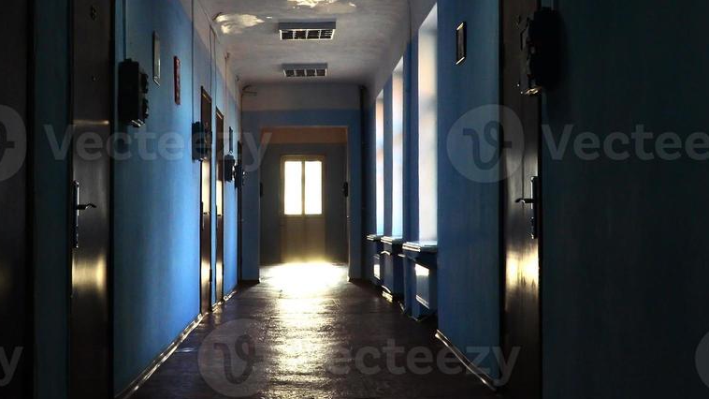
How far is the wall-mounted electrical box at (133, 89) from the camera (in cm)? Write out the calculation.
Edges: (133, 59), (133, 127)
Actual size: about 37.1 cm
Size in pixels = 127 - 59 = 68 px
Focal length: about 910 px
Distance = focal length * actual size / size in pixels = 910 * 37.1 / 68 = 496.5 cm
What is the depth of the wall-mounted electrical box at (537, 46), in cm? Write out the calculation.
Edges: (539, 7), (539, 94)
Actual size: about 36.7 cm
Size in pixels = 94 - 7 = 87 px
Distance = focal length * actual size / size in pixels = 910 * 36.7 / 87 = 383.9 cm
